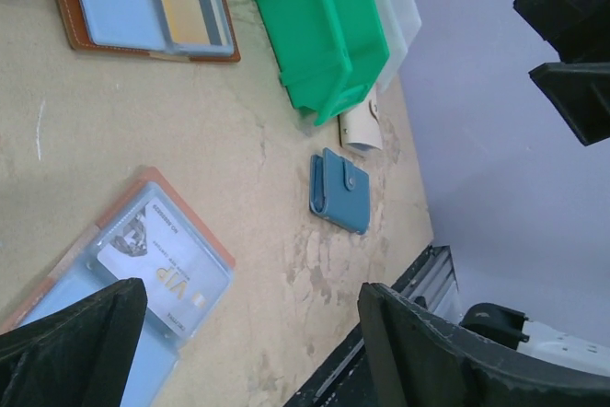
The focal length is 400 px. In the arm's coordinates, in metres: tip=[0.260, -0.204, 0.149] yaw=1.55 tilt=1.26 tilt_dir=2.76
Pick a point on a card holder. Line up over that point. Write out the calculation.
Card holder: pixel (339, 203)
Going straight down, the gripper lands at: (83, 302)
Offset right in the picture ≈ 0.266 m
Offset up in the picture ≈ 0.123 m
Picture right, in the arm's axes = (cos(yaw), sin(yaw)) = (cos(1.55), sin(1.55)) = (0.021, 1.000)
Picture up, in the arm's axes = (-sin(yaw), cos(yaw)) = (-1.000, 0.021)
Move = offset right · picture right + offset up · picture up = 0.266 · (0.021, 1.000) + 0.123 · (-1.000, 0.021) = (-0.117, 0.269) m
Goal = tip + move = (0.260, -0.204) + (-0.117, 0.269) = (0.143, 0.065) m
Length of the move = √((-0.117)² + 0.269²) = 0.293 m
Lined up before moving (within 0.02 m)? 0.293 ≥ 0.02, so no
